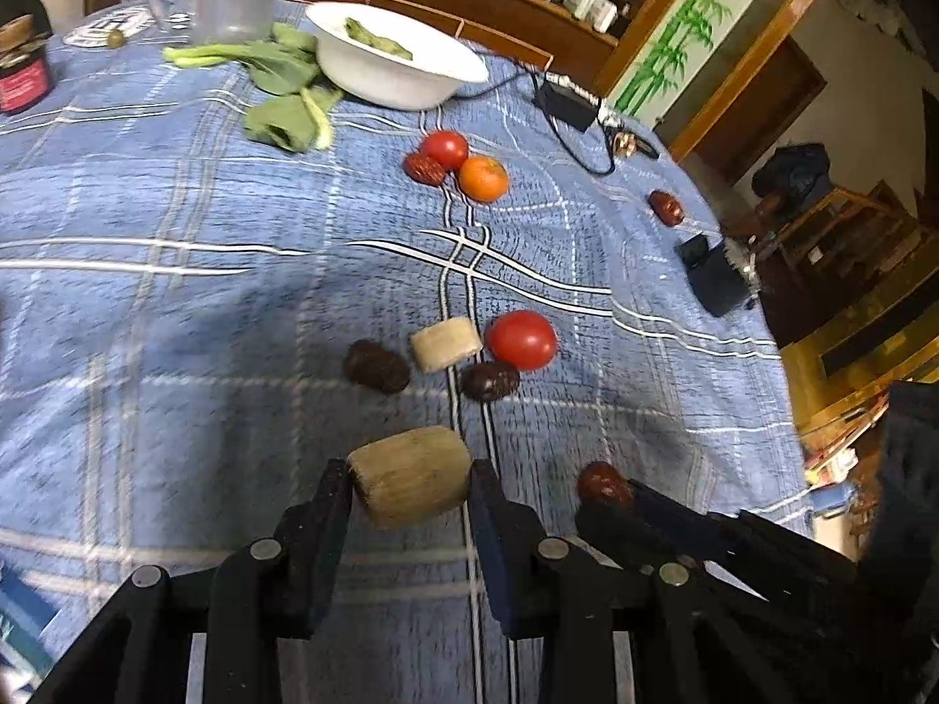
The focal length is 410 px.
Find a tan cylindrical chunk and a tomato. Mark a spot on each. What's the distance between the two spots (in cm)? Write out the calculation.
Tan cylindrical chunk: at (409, 476), depth: about 10.9 cm
Tomato: at (522, 340), depth: about 18.3 cm
Gap across the image: about 6.7 cm
Depth gap = 18.3 - 10.9 = 7.4 cm
Distance = sqrt(gap across the image^2 + depth gap^2) = sqrt(6.7^2 + 7.4^2) = 10.0 cm
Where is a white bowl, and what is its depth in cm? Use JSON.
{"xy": [394, 63], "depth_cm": 21.7}
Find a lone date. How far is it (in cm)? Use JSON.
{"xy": [666, 207], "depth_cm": 33.3}
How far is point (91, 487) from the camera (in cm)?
11.6
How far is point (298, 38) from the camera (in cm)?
26.7
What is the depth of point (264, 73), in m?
0.246
